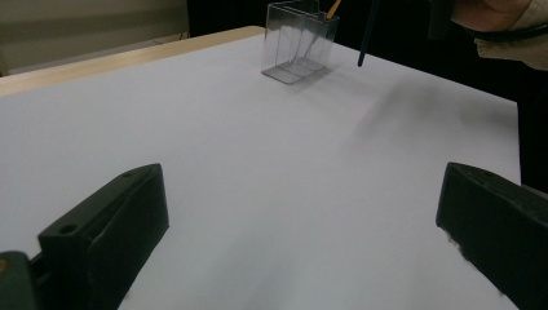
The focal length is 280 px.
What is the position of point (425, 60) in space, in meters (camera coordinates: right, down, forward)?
(0.407, -0.256, 0.748)

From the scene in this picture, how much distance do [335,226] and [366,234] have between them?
2.6cm

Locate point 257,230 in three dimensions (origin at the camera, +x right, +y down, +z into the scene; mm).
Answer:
(-13, 58, 217)

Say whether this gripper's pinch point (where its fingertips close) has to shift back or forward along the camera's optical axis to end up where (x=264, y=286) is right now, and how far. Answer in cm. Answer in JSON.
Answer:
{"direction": "forward", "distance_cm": 7.0}

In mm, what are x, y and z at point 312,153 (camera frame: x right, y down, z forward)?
(41, -2, 304)

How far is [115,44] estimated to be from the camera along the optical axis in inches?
58.29

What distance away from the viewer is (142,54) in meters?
0.49

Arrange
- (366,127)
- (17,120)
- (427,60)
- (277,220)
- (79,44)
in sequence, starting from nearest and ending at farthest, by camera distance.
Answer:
(277,220), (17,120), (366,127), (427,60), (79,44)

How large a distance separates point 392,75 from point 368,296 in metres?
0.45

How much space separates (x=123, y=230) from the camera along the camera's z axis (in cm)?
6.7

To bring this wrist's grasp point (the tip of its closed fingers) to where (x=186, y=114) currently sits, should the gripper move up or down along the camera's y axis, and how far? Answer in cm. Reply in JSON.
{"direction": "up", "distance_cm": 5.5}

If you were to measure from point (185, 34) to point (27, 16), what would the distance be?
811 mm

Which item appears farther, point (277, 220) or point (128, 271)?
point (277, 220)

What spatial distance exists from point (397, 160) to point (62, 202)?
318mm

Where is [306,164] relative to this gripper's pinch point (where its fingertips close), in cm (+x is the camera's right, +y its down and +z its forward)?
(2.4, 0.2, 17.4)

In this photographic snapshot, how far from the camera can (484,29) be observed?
342 millimetres

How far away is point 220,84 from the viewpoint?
397 mm

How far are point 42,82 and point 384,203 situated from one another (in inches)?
17.90

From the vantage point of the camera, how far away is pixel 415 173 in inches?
11.92

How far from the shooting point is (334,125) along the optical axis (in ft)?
1.16

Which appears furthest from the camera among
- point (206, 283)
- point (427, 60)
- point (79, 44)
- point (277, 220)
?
point (79, 44)

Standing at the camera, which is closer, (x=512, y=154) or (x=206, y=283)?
(x=206, y=283)

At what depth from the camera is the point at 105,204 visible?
64 millimetres

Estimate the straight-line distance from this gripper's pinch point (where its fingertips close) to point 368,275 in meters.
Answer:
0.13

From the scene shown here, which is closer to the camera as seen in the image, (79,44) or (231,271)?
(231,271)

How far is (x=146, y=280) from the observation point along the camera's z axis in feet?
0.57

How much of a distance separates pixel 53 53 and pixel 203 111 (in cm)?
136.8
